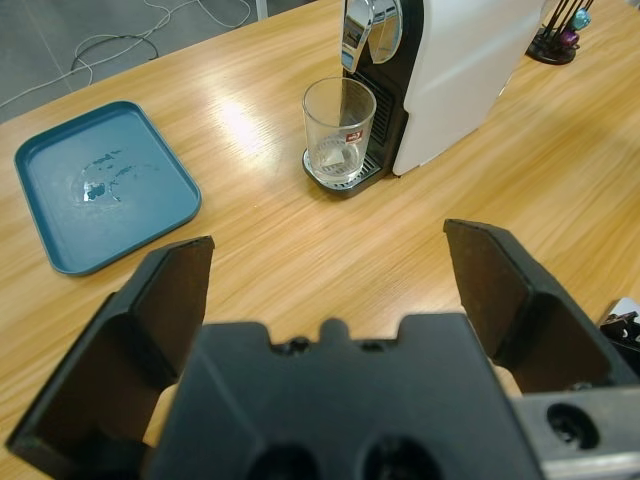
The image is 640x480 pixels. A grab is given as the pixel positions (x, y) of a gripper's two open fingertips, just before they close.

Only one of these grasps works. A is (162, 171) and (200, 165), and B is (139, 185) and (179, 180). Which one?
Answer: A

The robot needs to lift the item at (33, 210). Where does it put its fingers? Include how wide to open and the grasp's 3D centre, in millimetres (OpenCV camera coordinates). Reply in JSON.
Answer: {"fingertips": [[158, 154], [178, 145]], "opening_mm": 28, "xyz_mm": [-209, -144, 391]}

